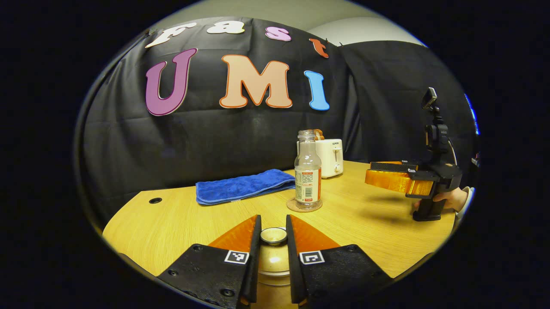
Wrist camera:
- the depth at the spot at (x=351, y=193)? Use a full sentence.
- The spot at (x=351, y=193) lies at roughly 335 mm from the camera.
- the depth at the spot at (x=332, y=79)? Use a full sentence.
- The spot at (x=332, y=79) lies at roughly 656 mm from the camera.
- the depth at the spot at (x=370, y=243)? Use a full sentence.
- The spot at (x=370, y=243) lies at roughly 135 mm from the camera.
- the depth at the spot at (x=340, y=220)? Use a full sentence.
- The spot at (x=340, y=220) lies at roughly 226 mm from the camera.
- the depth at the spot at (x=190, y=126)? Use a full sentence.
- The spot at (x=190, y=126) lies at roughly 447 mm from the camera.
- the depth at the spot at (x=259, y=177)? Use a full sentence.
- The spot at (x=259, y=177) lies at roughly 495 mm from the camera.
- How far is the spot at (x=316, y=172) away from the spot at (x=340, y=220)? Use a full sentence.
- A string stretched from the spot at (x=316, y=172) to the spot at (x=340, y=220) would measure 126 mm.
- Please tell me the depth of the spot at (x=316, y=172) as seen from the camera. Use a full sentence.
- From the lens, the spot at (x=316, y=172) is about 275 mm away.
